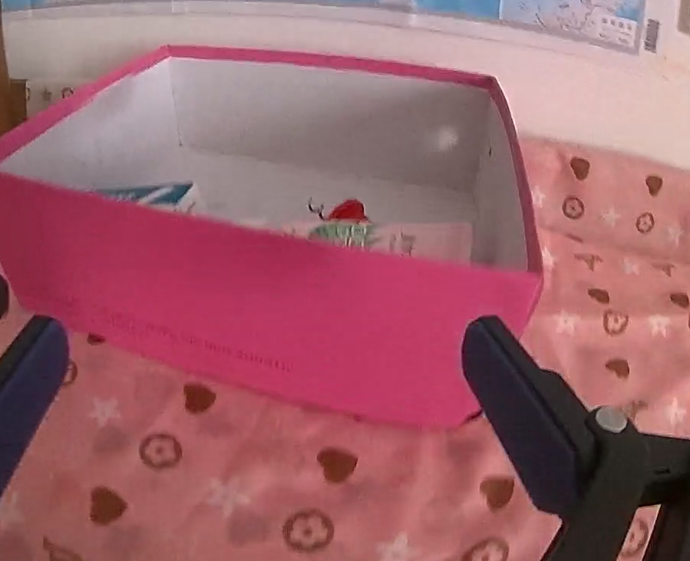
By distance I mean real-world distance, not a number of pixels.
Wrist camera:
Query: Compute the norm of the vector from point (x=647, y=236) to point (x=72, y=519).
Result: The distance separating point (x=647, y=236) and point (x=72, y=519) is roughly 46.6 cm.
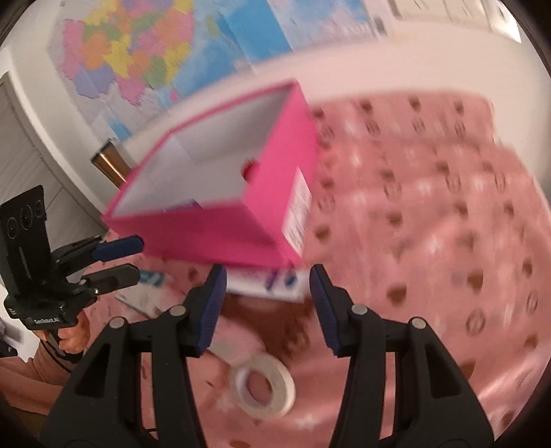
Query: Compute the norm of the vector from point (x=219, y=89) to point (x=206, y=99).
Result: The distance separating point (x=219, y=89) and point (x=206, y=99) is roughly 4.2 cm.
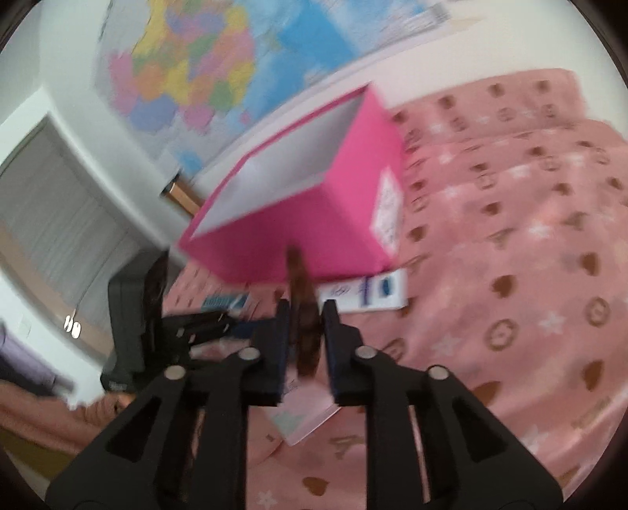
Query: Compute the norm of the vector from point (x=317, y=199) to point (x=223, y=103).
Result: The distance separating point (x=317, y=199) and point (x=223, y=103) is roughly 42.8 cm.
